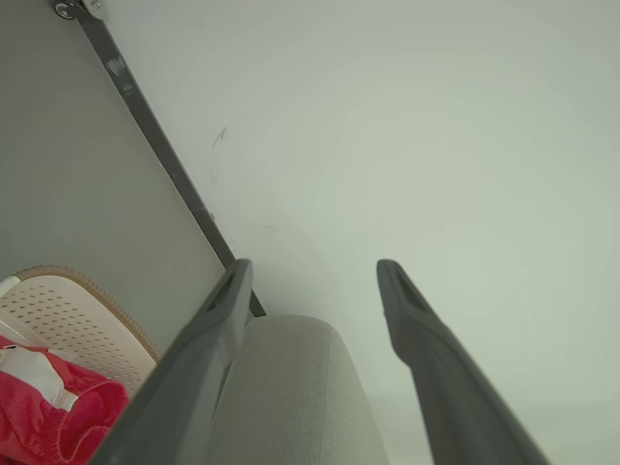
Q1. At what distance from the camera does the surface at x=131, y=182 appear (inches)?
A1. 27.8

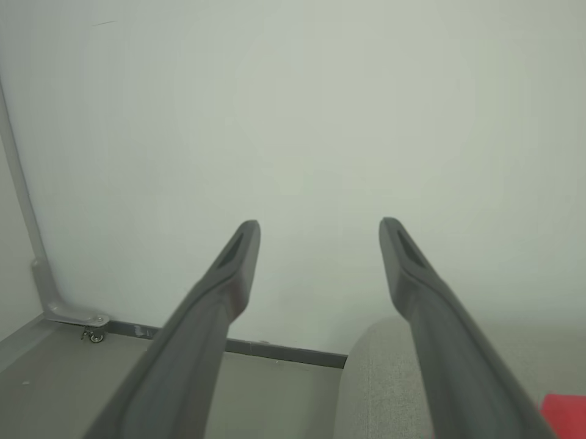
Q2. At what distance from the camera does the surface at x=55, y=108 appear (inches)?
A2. 29.9

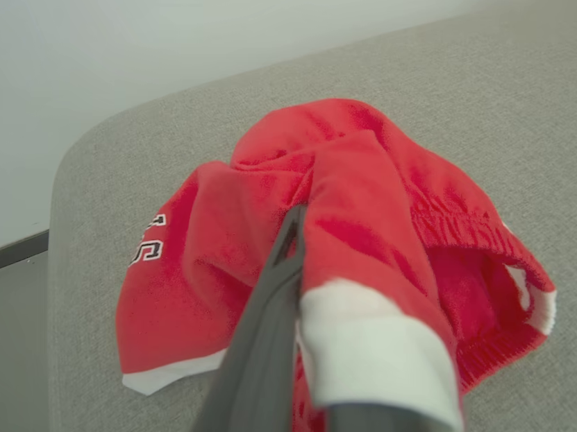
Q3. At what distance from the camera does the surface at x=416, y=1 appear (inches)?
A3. 24.0

